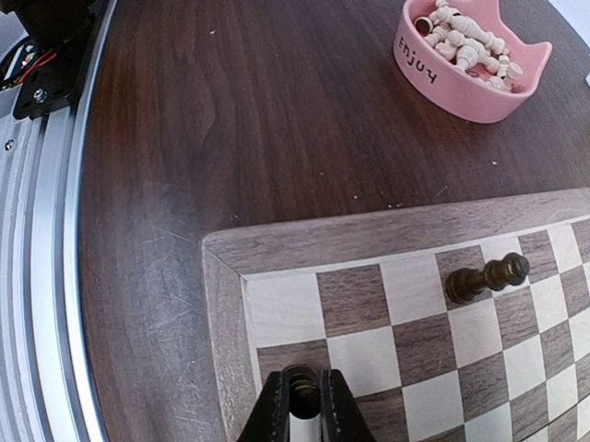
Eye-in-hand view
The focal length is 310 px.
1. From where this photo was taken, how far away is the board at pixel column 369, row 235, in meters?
Estimated at 0.147 m.
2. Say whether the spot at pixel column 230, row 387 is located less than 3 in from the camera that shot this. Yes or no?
No
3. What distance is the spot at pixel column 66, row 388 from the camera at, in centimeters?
Around 12.6 cm.
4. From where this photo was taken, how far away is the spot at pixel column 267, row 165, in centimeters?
It's 18.2 cm away.
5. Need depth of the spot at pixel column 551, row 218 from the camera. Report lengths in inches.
Roughly 6.3 in from the viewpoint.
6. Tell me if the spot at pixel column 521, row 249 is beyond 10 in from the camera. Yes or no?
No
